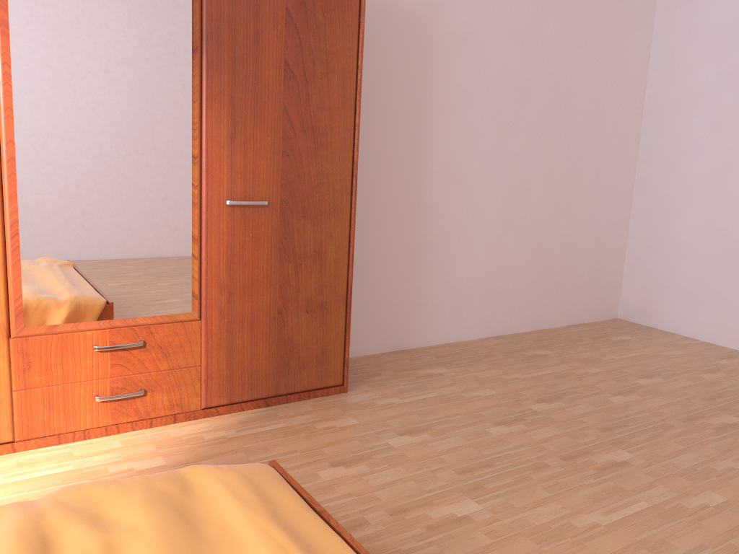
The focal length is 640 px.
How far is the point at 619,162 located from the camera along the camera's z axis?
181 inches

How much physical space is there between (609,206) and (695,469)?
2.54m

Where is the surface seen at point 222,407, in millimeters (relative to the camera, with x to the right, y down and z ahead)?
(-625, 557, 2722)

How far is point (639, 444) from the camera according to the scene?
2.65m

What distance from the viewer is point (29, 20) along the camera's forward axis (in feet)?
6.85

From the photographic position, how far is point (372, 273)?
3.59 m

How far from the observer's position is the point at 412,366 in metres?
3.50

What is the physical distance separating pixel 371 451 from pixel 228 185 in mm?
1187

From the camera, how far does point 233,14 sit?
2451 millimetres

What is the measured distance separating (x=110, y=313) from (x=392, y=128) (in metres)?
1.81

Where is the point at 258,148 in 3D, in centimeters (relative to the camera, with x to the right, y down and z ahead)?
(-45, -52, 260)

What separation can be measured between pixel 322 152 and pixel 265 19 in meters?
0.57

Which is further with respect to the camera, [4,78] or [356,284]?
[356,284]

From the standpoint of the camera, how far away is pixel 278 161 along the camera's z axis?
2.66 metres

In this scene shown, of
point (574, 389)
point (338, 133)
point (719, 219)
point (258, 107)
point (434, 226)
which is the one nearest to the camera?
point (258, 107)

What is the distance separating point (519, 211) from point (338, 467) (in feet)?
7.83

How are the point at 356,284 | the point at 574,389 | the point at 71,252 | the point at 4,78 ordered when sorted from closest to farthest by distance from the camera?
the point at 4,78, the point at 71,252, the point at 574,389, the point at 356,284

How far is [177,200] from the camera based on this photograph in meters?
2.46

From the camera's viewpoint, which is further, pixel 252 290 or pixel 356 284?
pixel 356 284

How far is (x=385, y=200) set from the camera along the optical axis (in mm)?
3544

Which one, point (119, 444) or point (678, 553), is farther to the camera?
point (119, 444)

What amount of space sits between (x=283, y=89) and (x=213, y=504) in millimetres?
1739

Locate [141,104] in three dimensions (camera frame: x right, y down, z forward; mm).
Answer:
(-829, -625, 2324)
